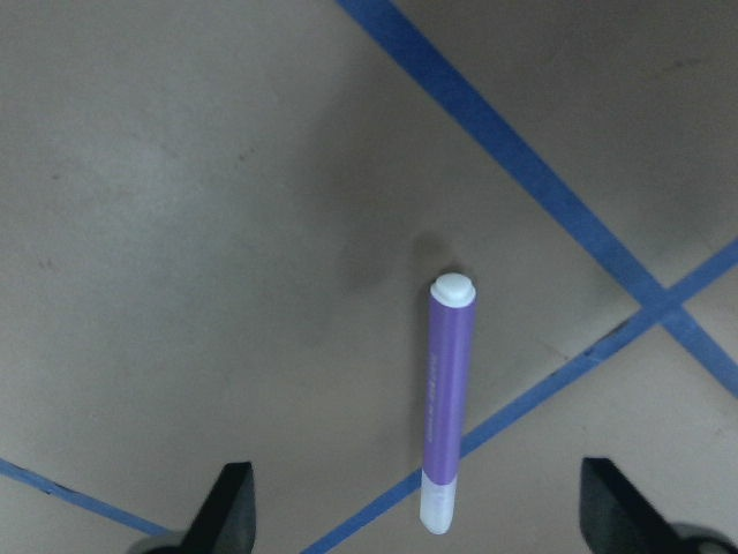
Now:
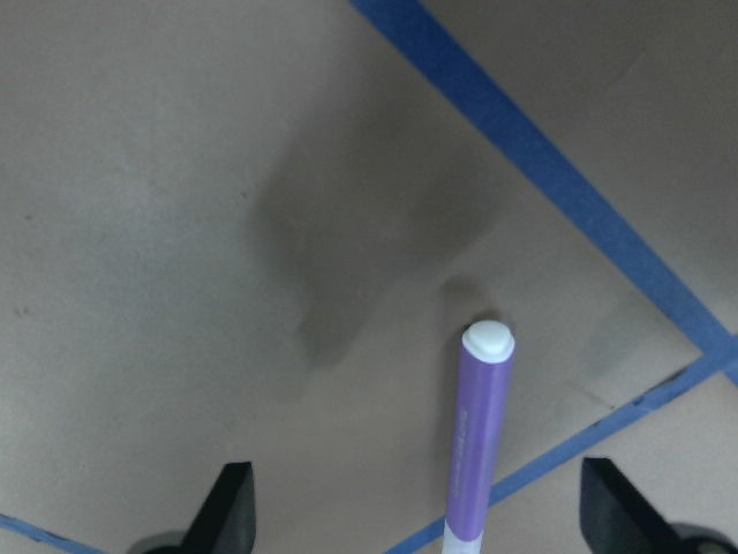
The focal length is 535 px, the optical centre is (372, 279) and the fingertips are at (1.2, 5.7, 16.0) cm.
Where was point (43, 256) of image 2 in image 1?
[67, 213]
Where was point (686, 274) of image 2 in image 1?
[622, 233]
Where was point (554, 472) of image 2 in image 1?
[518, 422]
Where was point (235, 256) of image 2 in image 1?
[234, 213]
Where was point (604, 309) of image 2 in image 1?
[554, 265]
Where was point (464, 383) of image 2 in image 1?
[433, 329]
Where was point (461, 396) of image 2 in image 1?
[431, 342]
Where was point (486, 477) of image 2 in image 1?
[455, 421]
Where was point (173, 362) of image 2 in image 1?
[178, 314]
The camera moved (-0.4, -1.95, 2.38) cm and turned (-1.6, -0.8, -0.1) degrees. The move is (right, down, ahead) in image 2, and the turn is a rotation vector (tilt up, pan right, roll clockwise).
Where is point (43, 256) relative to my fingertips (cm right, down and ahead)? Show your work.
Same point in image 1: (67, 213)
Lens distortion: small
Corrected for the turn = (67, 213) rotated by (1.6, 0.8, 0.1) degrees = (76, 198)
Disparity in y = 198 - 256 = -58 px
Pixels from centre = 198 - 279 = -81 px
Depth = (focal length * move down - pixels from centre * move ahead) / disparity = (535 * (-1.95) - (-81) * 2.38) / (-58) = (-1043.25 - (-192.78)) / (-58) = -850.47 / (-58) = 14.7 cm
Right of the camera = (x - centre x) * depth / focal length = (43 - 372) * 14.7 / 535 = -9.0 cm
Down from the camera = (y - centre y) * depth / focal length = (256 - 279) * 14.7 / 535 = -0.6 cm
Offset = (right, down, depth) - fingertips = (-9.0, -0.6, 14.7) - (1.2, 5.7, 16.0) = (-10.2, -6.3, -1.3) cm
Between the fingers? no
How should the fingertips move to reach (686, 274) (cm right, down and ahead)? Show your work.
Same point in image 1: (622, 233)
Lens distortion: small
Corrected for the turn = (622, 233) rotated by (1.6, 0.8, 0.1) degrees = (632, 218)
Disparity in y = 218 - 274 = -56 px
Pixels from centre = 218 - 279 = -61 px
Depth = (focal length * move down - pixels from centre * move ahead) / disparity = (535 * (-1.95) - (-61) * 2.38) / (-56) = (-1043.25 - (-145.18)) / (-56) = -898.07 / (-56) = 16.0 cm
Right of the camera = (x - centre x) * depth / focal length = (686 - 372) * 16.0 / 535 = 9.4 cm
Down from the camera = (y - centre y) * depth / focal length = (274 - 279) * 16.0 / 535 = -0.1 cm
Offset = (right, down, depth) - fingertips = (9.4, -0.1, 16.0) - (1.2, 5.7, 16.0) = (8.2, -5.8, 0.0) cm
Between the fingers? no
